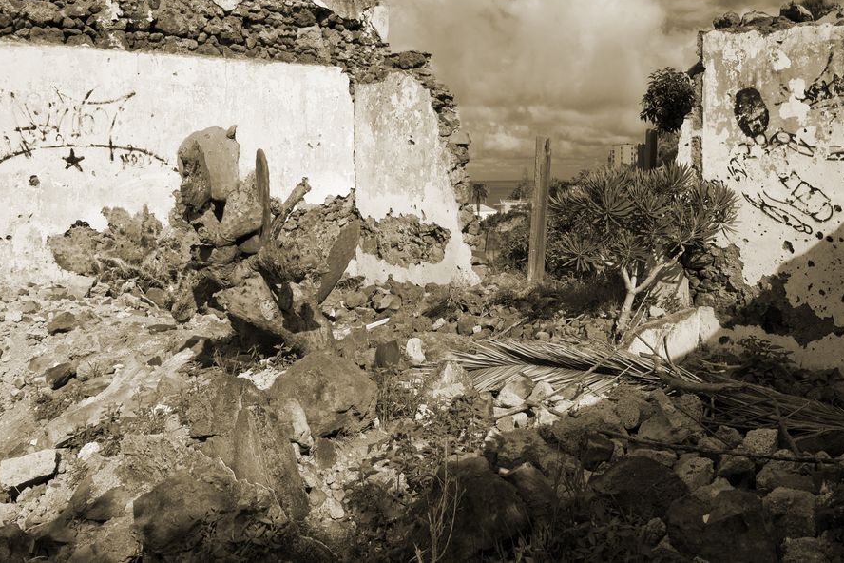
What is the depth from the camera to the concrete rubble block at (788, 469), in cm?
319.7
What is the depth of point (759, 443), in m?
3.637
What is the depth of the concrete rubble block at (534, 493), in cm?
303.3
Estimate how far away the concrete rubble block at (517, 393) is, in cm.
455.9
